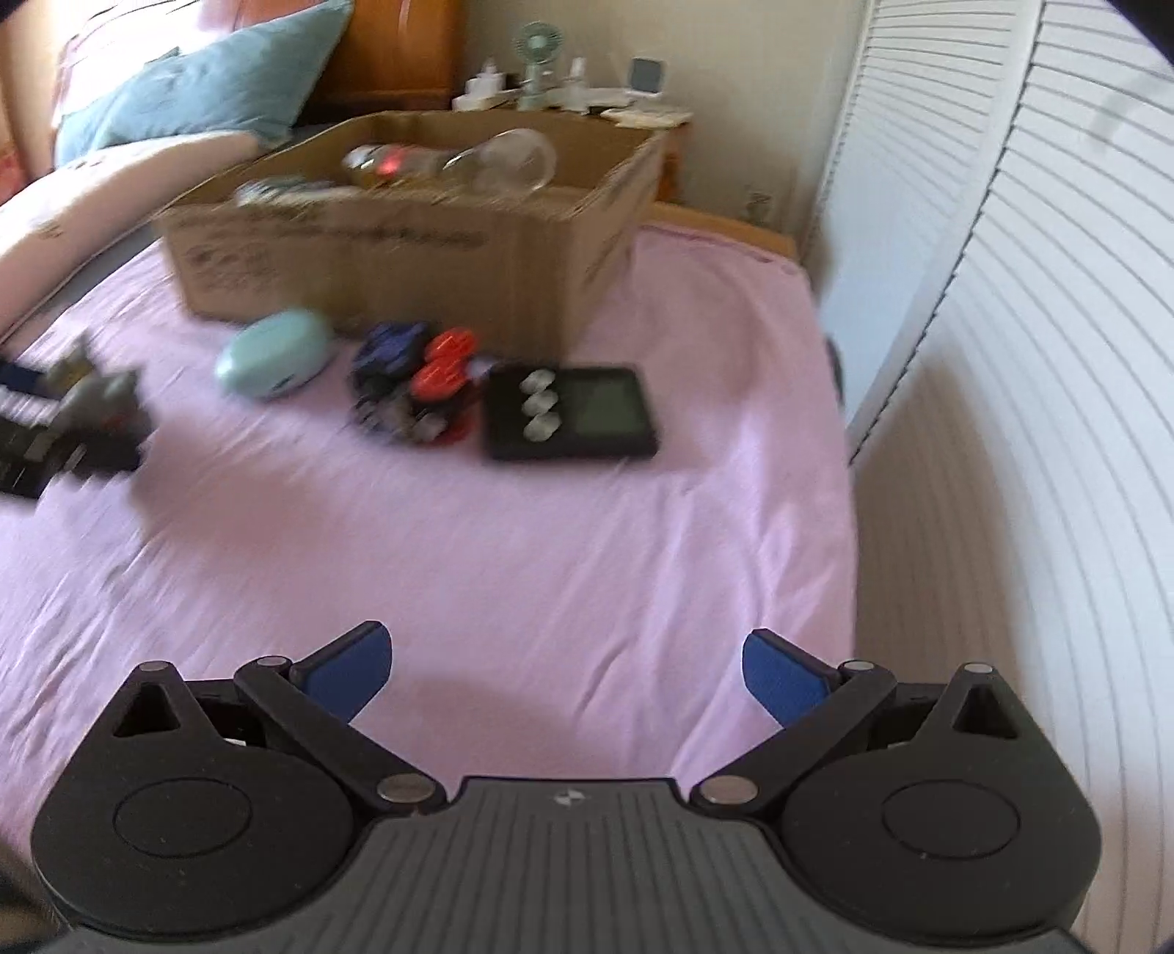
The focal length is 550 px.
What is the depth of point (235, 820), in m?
0.044
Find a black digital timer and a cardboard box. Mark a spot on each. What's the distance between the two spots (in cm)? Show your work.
Black digital timer: at (540, 412), depth ≈ 21.7 cm
Cardboard box: at (523, 273), depth ≈ 20.7 cm
Offset in the image plane ≈ 5.7 cm
Depth offset = 21.7 - 20.7 = 1.0 cm
Distance = √(offset in the image plane² + depth offset²) = √(5.7² + 1.0²) = 5.8 cm
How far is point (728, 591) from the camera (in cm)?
17.6
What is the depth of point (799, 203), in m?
1.080
